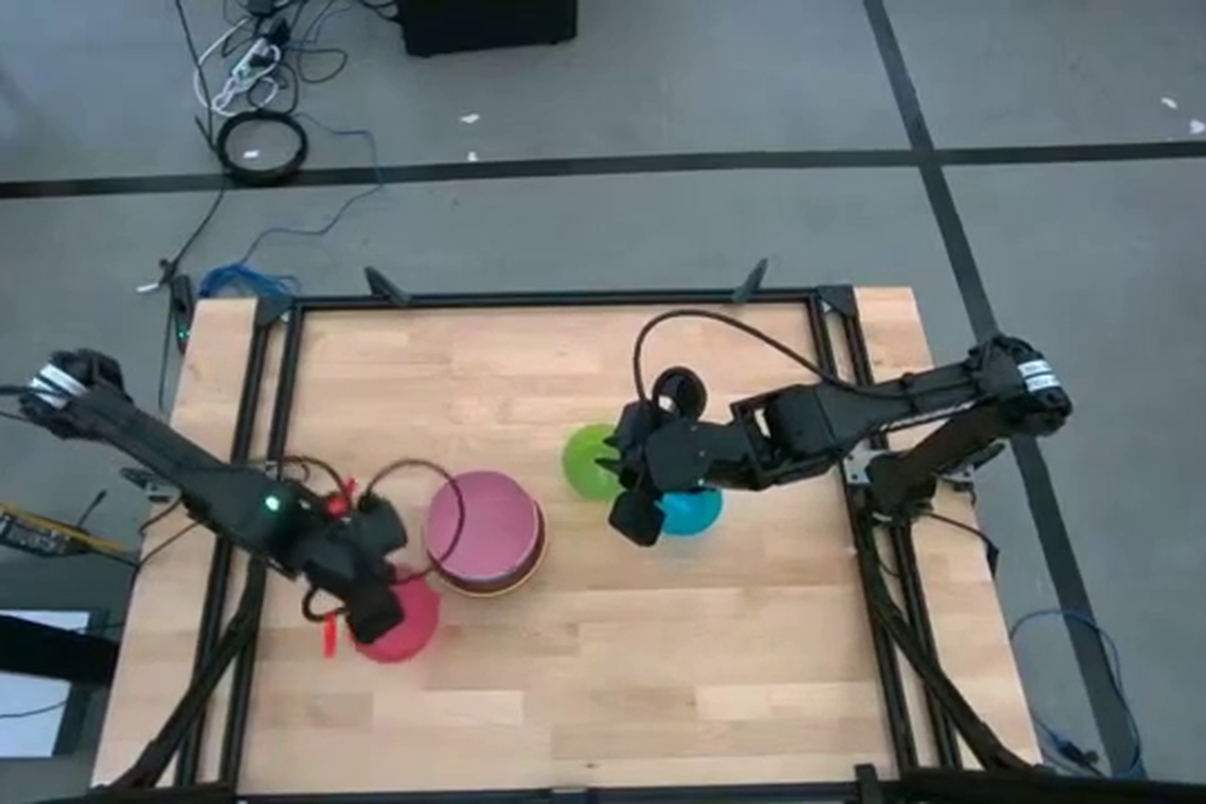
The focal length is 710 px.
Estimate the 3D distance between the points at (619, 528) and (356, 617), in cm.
31.5
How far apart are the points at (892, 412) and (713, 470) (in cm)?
16.9
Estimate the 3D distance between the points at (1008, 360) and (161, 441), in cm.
78.0
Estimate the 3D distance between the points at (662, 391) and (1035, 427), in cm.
35.3
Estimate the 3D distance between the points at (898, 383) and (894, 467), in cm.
30.7
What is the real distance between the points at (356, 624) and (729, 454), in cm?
45.0
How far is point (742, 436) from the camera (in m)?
0.63
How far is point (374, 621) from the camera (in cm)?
77.9
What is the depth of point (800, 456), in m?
0.62
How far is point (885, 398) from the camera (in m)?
0.63
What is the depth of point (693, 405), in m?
0.77
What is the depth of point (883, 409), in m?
0.63
